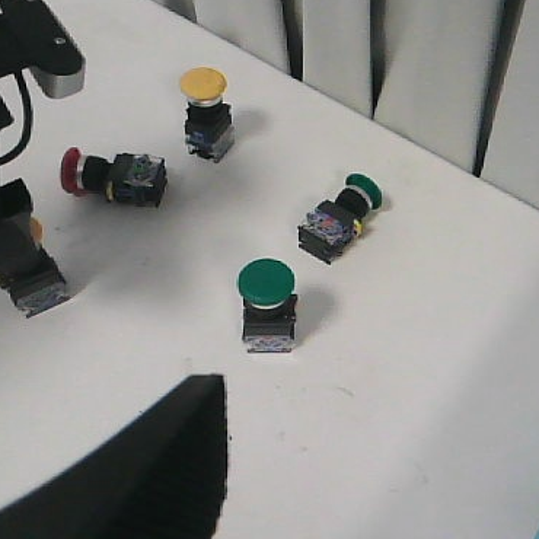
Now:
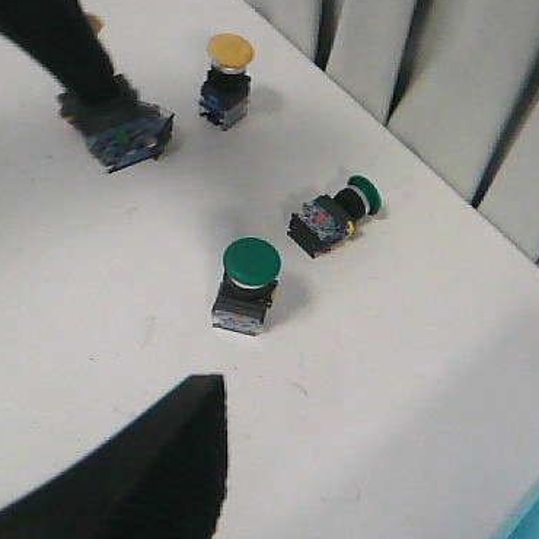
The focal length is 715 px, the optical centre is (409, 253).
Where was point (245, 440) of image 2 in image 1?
[302, 453]
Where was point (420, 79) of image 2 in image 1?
[393, 67]
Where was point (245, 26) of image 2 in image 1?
[215, 57]
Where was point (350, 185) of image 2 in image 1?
[348, 185]
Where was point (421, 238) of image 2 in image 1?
[430, 218]
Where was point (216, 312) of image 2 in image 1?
[246, 338]
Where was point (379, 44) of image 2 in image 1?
[343, 40]
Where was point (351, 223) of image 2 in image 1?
[357, 221]
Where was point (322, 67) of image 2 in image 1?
[299, 78]
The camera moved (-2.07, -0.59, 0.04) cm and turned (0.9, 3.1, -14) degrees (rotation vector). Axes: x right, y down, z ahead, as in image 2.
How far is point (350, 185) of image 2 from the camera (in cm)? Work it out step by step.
In image 1: (348, 185)
Lens distortion: small
Without the rotation = (348, 185) rotated by (-0.9, -3.1, 14) degrees = (326, 178)
Shift in x = 326 - 350 = -24 px
Pixels from centre = 326 - 409 = -83 px
Depth = (focal length * move right - pixels from centre * move ahead) / shift = (715 * (-2.07) - (-83) * 0.04) / (-24) = (-1480.05 - (-3.32)) / (-24) = -1476.73 / (-24) = 61.5 cm
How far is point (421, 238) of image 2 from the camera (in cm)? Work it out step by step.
In image 1: (430, 218)
Lens distortion: small
Without the rotation = (430, 218) rotated by (-0.9, -3.1, 14) degrees = (398, 231)
Shift in x = 398 - 421 = -23 px
Pixels from centre = 398 - 409 = -11 px
Depth = (focal length * move right - pixels from centre * move ahead) / shift = (715 * (-2.07) - (-11) * 0.04) / (-23) = (-1480.05 - (-0.44)) / (-23) = -1479.61 / (-23) = 64.3 cm
